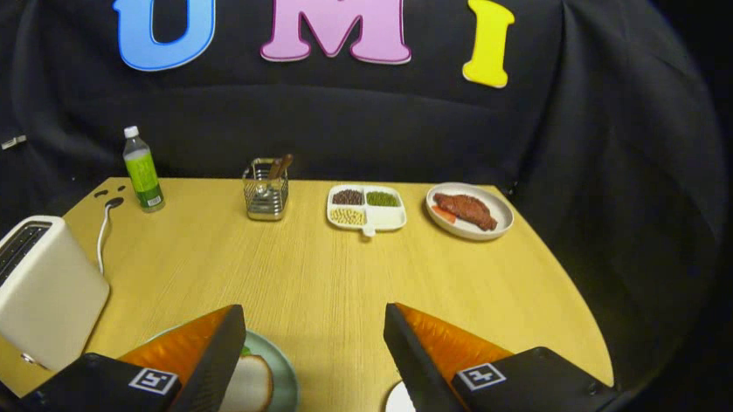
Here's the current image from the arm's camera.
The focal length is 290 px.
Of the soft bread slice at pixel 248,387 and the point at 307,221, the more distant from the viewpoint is the point at 307,221.
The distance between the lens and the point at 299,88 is 60.2 cm.
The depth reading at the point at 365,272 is 43.5 cm.
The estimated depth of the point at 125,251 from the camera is 38.6 cm.
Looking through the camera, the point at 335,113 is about 65.3 cm away.
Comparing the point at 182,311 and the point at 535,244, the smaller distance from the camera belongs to the point at 182,311.
